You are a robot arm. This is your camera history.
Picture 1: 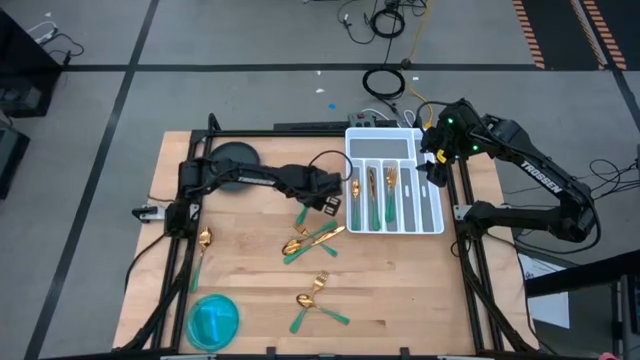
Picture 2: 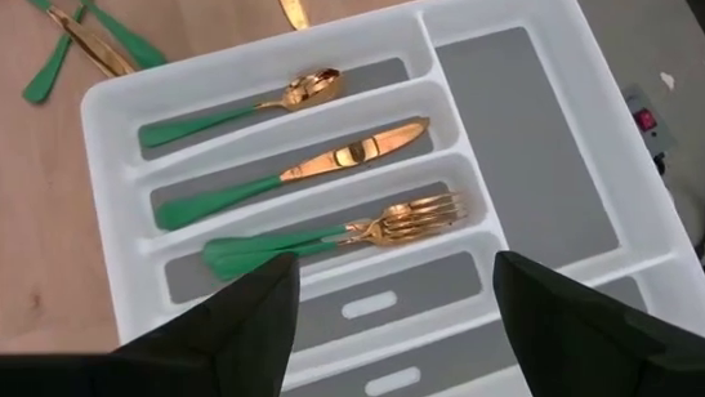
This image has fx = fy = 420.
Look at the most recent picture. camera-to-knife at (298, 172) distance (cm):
34
